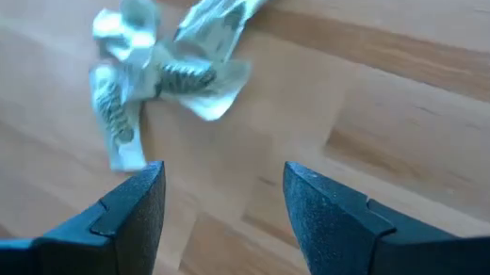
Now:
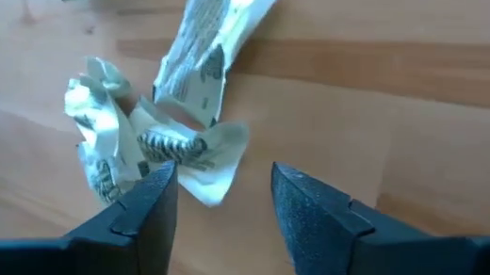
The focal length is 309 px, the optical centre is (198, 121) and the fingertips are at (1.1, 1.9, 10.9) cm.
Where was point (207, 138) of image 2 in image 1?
[218, 70]
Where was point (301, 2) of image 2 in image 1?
out of view
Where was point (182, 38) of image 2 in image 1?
out of view
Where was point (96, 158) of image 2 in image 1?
[109, 81]
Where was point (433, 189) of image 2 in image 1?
[369, 128]
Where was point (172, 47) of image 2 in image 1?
out of view
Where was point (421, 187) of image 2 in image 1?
[361, 126]
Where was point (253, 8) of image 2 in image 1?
out of view
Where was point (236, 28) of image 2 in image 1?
out of view
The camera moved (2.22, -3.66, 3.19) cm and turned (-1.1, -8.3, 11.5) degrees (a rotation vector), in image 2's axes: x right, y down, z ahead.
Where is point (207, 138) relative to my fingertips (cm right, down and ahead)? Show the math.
In image 1: (218, 70)
Lens distortion: small
Corrected for the turn = (218, 70) rotated by (1.1, 8.3, -11.5) degrees = (252, 55)
Shift in y = 55 - 138 = -83 px
Pixels from centre = 55 - 121 = -66 px
Depth = (focal length * move down - pixels from centre * move ahead) / shift = (309 * (-3.66) - (-66) * 3.19) / (-83) = (-1130.94 - (-210.54)) / (-83) = -920.4 / (-83) = 11.1 cm
Right of the camera = (x - centre x) * depth / focal length = (207 - 198) * 11.1 / 309 = 0.3 cm
Down from the camera = (y - centre y) * depth / focal length = (138 - 121) * 11.1 / 309 = 0.6 cm
From the fingertips = (right, down, depth) - fingertips = (0.3, 0.6, 11.1) - (1.1, 1.9, 10.9) = (-0.8, -1.3, 0.2) cm
Would the fingertips close on that exact spot? maybe
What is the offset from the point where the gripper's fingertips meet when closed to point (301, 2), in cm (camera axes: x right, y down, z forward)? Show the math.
In image 1: out of view, so can't triangulate
Estimated depth: about 10.1 cm
Right of the camera = (x - centre x) * depth / focal length = (301 - 198) * 10.1 / 309 = 3.4 cm
Down from the camera = (y - centre y) * depth / focal length = (2 - 121) * 10.1 / 309 = -3.9 cm
From the fingertips = (right, down, depth) - fingertips = (3.4, -3.9, 10.1) - (1.1, 1.9, 10.9) = (2.3, -5.8, -0.8) cm
Would the fingertips close on that exact spot? no
